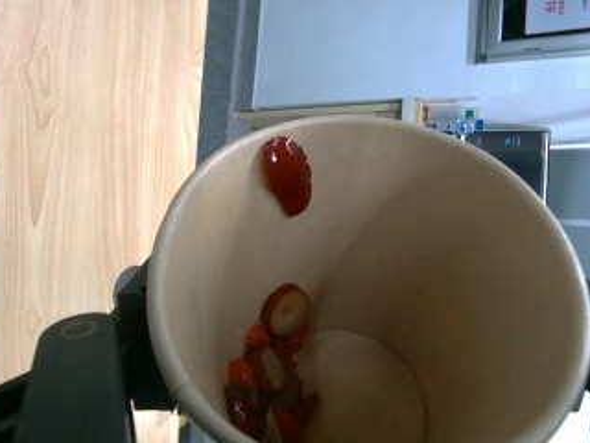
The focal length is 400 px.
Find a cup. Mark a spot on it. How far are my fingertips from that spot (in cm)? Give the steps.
Where the fingertips would meet: pixel (336, 245), depth ≈ 11.2 cm
Cup: pixel (424, 250), depth ≈ 11.6 cm
Forward = object depth - fingertip depth = 11.6 - 11.2 = 0.4 cm
Right of the fingertips ≈ 2.6 cm
Down from the fingertips ≈ 0.2 cm
Straight-line distance = sqrt(forward^2 + right^2 + down^2) = sqrt(0.4^2 + 2.6^2 + 0.2^2) = 2.6 cm
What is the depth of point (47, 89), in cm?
30.1
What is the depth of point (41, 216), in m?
0.302
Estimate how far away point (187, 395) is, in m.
0.059
